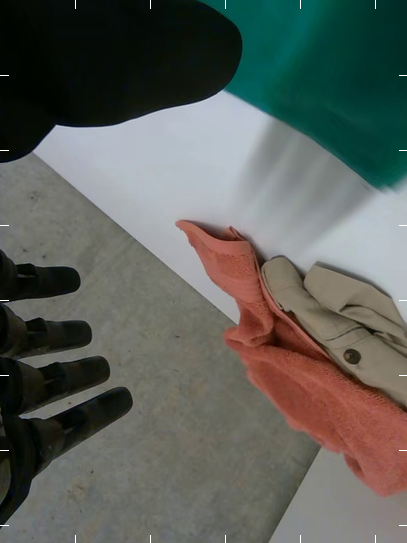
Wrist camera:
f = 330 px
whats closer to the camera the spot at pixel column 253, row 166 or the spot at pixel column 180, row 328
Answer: the spot at pixel column 253, row 166
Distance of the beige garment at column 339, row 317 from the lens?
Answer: ~32.5 centimetres
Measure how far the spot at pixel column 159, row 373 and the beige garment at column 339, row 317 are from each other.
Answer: ~41.8 centimetres
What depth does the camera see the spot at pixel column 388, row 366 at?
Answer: ~30.5 centimetres
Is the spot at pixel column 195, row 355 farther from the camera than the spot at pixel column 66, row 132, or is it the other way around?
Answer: the spot at pixel column 195, row 355
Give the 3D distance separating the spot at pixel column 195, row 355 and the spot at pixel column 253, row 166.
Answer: ~46.1 centimetres
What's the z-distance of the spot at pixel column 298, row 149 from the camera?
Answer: ~25.0 centimetres
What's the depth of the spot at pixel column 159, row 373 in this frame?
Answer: ~64.5 centimetres
